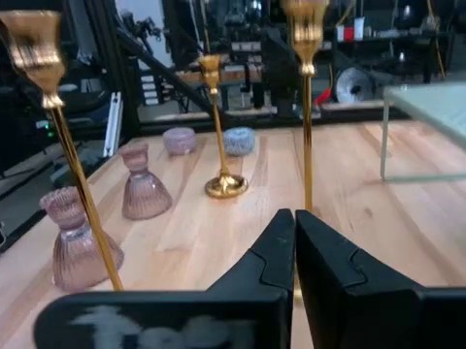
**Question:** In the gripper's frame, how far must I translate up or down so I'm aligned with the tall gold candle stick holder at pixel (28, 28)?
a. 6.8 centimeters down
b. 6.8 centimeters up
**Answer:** b

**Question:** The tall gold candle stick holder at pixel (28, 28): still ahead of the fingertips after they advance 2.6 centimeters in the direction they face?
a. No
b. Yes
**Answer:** b

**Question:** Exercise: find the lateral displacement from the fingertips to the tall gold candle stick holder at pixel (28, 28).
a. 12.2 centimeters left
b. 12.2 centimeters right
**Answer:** a

